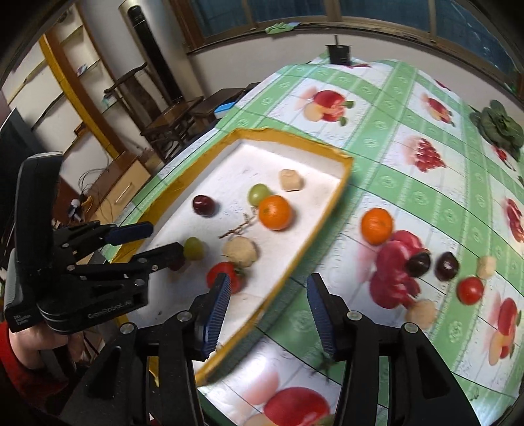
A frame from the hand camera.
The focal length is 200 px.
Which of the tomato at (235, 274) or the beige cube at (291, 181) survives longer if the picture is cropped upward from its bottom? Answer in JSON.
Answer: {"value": "the beige cube"}
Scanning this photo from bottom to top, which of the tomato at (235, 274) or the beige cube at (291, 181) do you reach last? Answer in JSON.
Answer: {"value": "the beige cube"}
